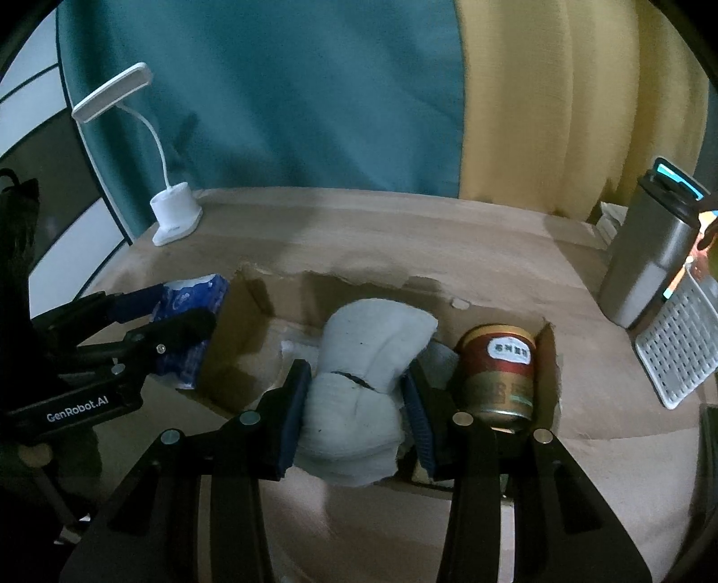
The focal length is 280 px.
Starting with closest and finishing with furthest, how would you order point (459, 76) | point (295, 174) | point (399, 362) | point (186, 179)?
point (399, 362), point (459, 76), point (295, 174), point (186, 179)

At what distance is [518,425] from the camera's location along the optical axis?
0.429 ft

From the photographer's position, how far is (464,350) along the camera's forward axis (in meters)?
0.181

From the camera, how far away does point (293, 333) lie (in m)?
0.254

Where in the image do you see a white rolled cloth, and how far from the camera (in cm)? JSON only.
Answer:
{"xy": [364, 381], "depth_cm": 10.1}

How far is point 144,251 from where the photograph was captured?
16.68 inches

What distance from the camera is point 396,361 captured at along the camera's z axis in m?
0.110

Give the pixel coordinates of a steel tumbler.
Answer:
[646,256]

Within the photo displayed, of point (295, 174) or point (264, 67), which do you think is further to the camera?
point (295, 174)

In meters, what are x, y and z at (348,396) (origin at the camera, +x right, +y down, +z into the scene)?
(-0.002, 0.037, 0.094)

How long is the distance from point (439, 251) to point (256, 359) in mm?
240

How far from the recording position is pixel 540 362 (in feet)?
0.502

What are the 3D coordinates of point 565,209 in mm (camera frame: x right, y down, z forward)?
(348, -138, 341)

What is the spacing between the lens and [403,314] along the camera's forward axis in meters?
0.123

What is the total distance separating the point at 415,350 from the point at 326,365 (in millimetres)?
39

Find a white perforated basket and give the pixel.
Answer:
[682, 345]

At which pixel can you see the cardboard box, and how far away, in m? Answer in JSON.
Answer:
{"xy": [251, 323], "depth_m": 0.260}

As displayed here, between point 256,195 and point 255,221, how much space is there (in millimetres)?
108

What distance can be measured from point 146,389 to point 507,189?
555 mm

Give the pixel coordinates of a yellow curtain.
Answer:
(561,99)

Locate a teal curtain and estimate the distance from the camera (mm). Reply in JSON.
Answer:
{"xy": [292, 90], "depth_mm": 327}

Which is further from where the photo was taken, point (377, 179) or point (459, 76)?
point (377, 179)

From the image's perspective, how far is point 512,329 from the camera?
0.162m
